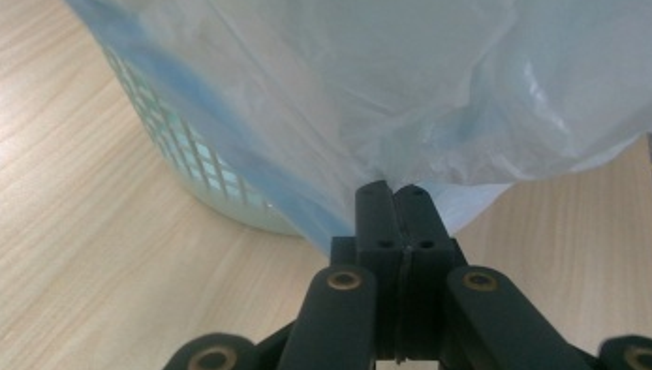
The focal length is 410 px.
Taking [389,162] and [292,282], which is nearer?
[389,162]

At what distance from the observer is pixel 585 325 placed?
20.3 cm

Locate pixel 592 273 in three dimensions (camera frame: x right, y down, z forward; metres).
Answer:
(0.153, 0.051, 0.223)

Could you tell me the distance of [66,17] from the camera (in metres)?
0.290

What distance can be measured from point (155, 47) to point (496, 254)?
193 millimetres

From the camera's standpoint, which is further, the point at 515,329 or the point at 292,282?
the point at 292,282

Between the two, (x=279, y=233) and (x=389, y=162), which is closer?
(x=389, y=162)

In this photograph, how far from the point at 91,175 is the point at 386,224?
7.36 inches

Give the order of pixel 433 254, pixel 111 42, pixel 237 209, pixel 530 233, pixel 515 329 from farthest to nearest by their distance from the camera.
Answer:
pixel 530 233 > pixel 237 209 > pixel 111 42 > pixel 433 254 > pixel 515 329

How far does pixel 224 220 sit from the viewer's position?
0.213 m

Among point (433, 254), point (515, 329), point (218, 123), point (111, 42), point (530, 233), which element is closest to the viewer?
point (515, 329)

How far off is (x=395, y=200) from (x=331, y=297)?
5.2 centimetres

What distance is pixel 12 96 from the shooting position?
0.797 ft

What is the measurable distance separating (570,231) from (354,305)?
8.83 inches

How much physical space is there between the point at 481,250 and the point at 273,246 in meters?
0.115

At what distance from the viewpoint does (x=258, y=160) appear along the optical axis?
0.151 metres

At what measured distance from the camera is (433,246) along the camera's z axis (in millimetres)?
81

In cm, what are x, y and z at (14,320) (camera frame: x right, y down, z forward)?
(-12.8, 5.6, 17.4)

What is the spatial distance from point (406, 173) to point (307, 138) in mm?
35

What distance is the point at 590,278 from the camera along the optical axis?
8.67 inches

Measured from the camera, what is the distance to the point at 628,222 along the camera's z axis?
0.249 meters

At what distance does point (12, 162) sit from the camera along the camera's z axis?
0.217 m

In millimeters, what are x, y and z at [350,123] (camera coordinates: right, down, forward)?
(8, -19, 128)
